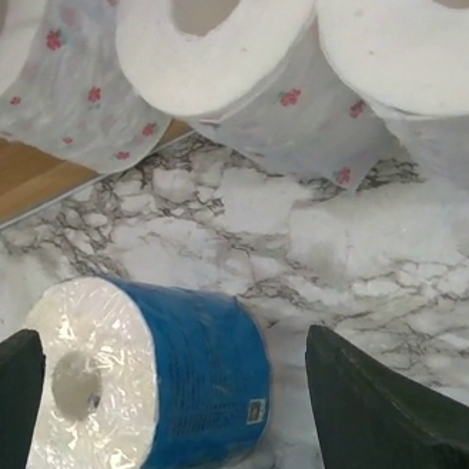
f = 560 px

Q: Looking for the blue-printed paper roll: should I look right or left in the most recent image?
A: Left.
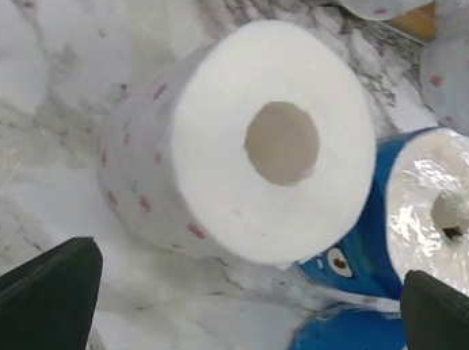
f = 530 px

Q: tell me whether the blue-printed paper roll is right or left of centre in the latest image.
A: Right.
